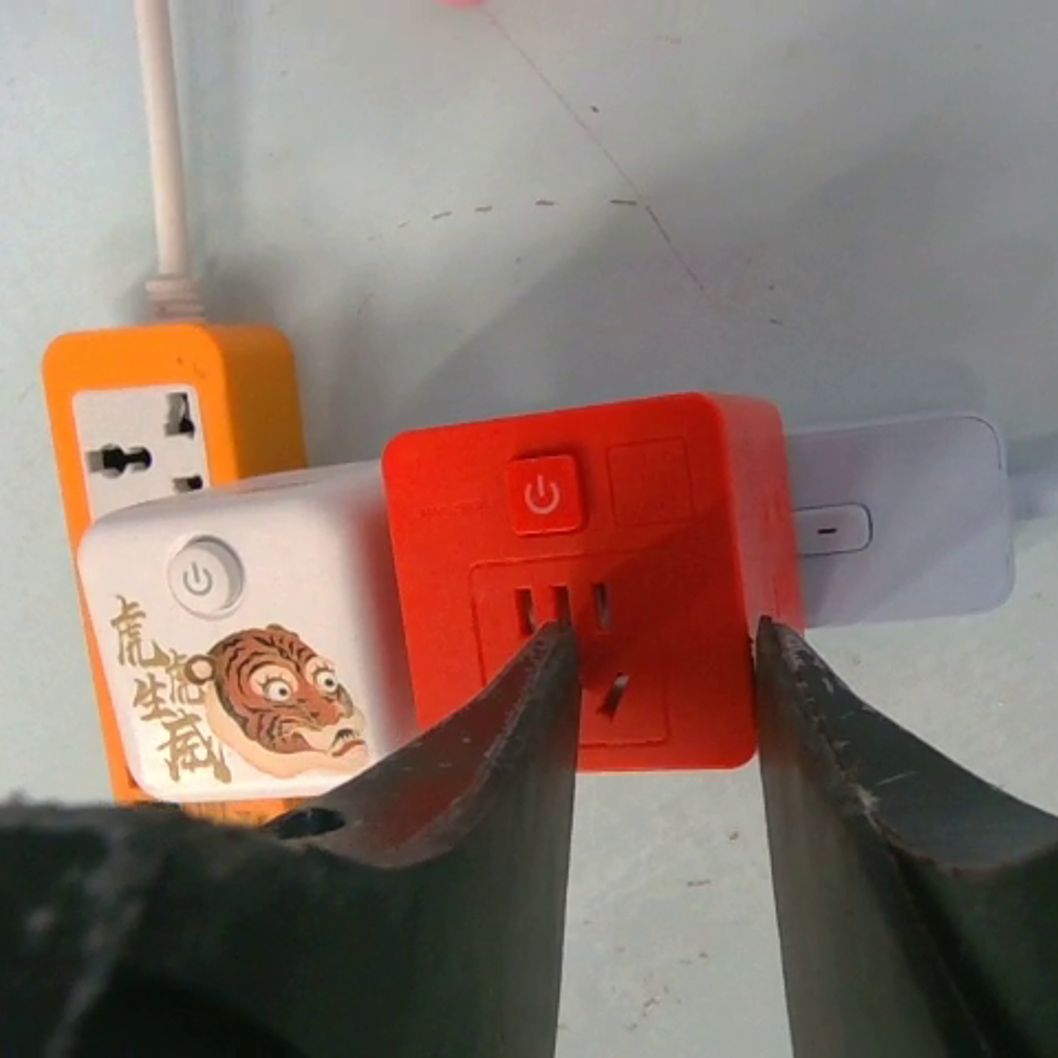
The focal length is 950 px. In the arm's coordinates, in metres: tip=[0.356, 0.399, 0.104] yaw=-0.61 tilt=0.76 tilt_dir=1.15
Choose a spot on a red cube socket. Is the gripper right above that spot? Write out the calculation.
Red cube socket: at (596, 519)
Going straight down, the gripper lands at: (667, 642)
Gap right in the image ≈ -0.011 m
Gap up in the image ≈ 0.019 m
Image right, in the arm's axes = (cos(yaw), sin(yaw)) = (cos(-0.61), sin(-0.61)) = (0.820, -0.573)
Image up, in the arm's axes = (-sin(yaw), cos(yaw)) = (0.573, 0.820)
Move = gap right · image right + gap up · image up = -0.011 · (0.820, -0.573) + 0.019 · (0.573, 0.820) = (0.002, 0.022) m
New position = tip + move = (0.356, 0.399) + (0.002, 0.022) = (0.358, 0.421) m
Distance to move = √(0.002² + 0.022²) = 0.022 m
Lined up (within 0.02 m)? 0.022 ≥ 0.02, so no
